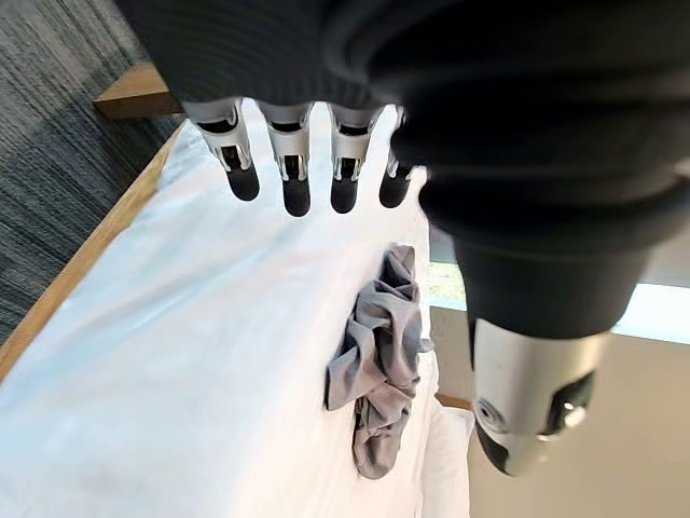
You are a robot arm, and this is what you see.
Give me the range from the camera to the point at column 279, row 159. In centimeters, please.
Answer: 16.9 centimeters
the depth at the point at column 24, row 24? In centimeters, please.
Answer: 59.3 centimeters
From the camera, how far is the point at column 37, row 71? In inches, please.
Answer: 24.9 inches
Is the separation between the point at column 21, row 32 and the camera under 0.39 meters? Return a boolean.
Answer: false
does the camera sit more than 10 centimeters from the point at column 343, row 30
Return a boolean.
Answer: false
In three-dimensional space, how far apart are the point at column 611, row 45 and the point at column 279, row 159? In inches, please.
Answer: 5.8 inches
